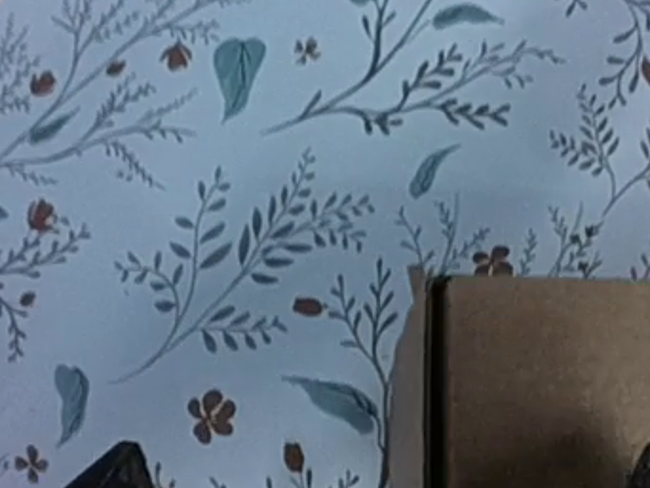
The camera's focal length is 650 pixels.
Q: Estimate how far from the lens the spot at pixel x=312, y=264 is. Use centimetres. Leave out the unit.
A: 21
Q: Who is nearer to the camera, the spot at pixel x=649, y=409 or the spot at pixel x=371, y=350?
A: spot at pixel x=649, y=409
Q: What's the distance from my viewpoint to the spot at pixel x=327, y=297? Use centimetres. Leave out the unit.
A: 21
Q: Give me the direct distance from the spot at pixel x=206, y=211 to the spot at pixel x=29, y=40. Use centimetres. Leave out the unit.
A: 11
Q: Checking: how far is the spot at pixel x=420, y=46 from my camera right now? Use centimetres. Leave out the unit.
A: 23
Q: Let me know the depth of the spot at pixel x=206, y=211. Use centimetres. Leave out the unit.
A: 22
